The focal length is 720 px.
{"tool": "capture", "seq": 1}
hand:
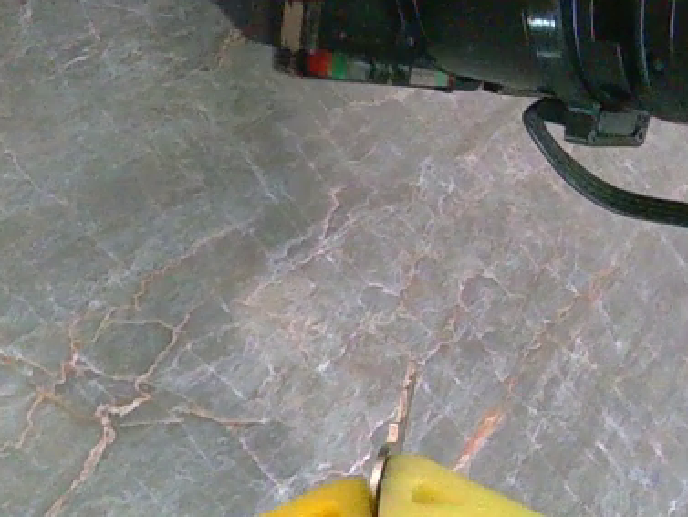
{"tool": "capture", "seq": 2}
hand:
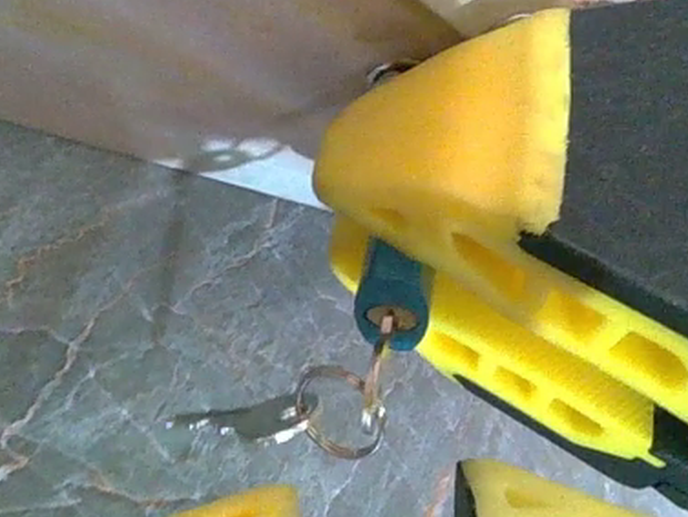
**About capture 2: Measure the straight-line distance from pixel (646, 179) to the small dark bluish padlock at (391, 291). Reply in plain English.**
I'd say 4.1 cm.

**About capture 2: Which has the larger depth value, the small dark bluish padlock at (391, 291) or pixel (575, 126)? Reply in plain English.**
The small dark bluish padlock at (391, 291), it's more distant.

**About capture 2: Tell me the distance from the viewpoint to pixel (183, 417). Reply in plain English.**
Its depth is about 13.6 cm.

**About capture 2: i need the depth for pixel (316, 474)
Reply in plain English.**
About 16.0 cm.

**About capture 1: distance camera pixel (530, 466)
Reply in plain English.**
It's roughly 25.6 cm from the lens.

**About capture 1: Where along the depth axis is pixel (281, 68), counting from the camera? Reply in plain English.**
Around 15.6 cm.

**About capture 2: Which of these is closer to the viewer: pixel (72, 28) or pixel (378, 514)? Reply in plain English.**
Pixel (72, 28) is closer.

